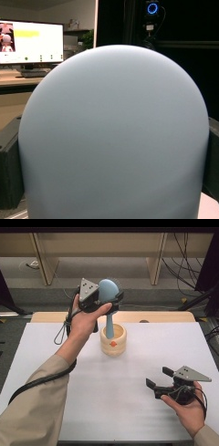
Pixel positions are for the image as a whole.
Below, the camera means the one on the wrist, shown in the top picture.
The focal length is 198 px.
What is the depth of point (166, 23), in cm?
114.3
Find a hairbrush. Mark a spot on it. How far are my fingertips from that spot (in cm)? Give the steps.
Where the fingertips would meet: pixel (112, 121), depth ≈ 11.2 cm
Hairbrush: pixel (112, 137), depth ≈ 6.8 cm
Ahead = object depth - fingertip depth = 6.8 - 11.2 = -4.4 cm
Right of the fingertips ≈ -0.4 cm
Down from the fingertips ≈ 0.3 cm
Distance = sqrt(ahead^2 + right^2 + down^2) = sqrt((-4.4)^2 + (-0.4)^2 + 0.3^2) = 4.4 cm
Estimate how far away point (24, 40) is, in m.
1.695
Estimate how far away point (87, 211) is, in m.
0.070
